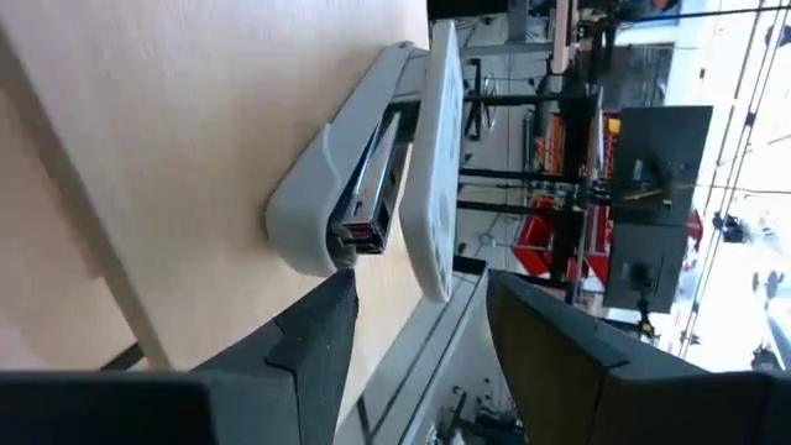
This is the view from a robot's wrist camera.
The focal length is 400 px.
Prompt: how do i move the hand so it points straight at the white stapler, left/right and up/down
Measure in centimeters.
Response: left by 2.9cm, up by 1.7cm

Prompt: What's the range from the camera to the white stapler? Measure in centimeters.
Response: 11.7cm

